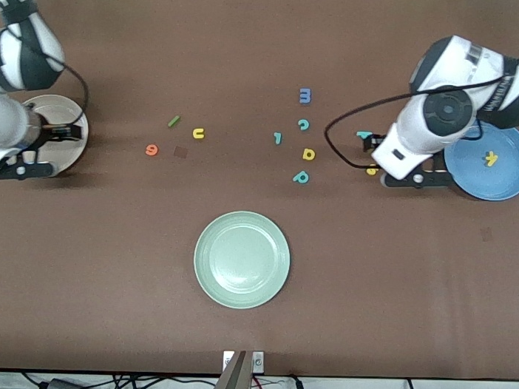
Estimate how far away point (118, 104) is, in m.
1.149
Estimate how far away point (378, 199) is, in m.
1.071
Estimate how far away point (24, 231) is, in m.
1.050
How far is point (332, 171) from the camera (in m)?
1.095
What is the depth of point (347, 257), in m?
1.032
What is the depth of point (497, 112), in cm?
70.3
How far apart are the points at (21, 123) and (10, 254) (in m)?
0.379
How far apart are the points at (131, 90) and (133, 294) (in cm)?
47.0
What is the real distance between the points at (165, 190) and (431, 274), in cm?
60.1
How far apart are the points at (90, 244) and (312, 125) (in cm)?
56.1
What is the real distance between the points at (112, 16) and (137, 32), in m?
0.080
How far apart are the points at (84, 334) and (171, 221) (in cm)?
28.3
